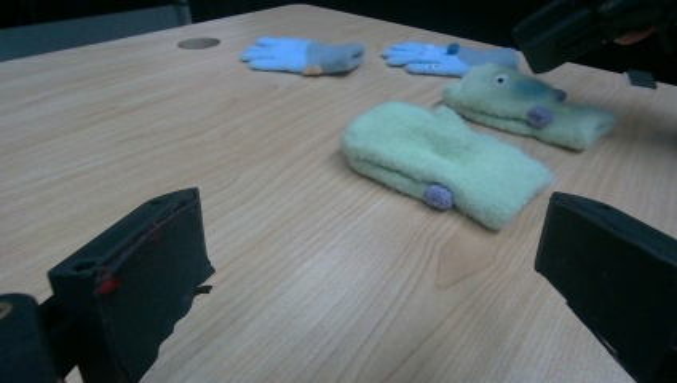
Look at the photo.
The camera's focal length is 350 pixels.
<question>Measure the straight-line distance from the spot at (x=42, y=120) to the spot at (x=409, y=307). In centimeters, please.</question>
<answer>30 cm</answer>
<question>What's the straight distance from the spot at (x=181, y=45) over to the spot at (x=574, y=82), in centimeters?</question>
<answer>44 cm</answer>
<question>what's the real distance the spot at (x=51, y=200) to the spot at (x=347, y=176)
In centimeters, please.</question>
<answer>17 cm</answer>
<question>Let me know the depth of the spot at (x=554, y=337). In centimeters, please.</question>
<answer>13 cm</answer>
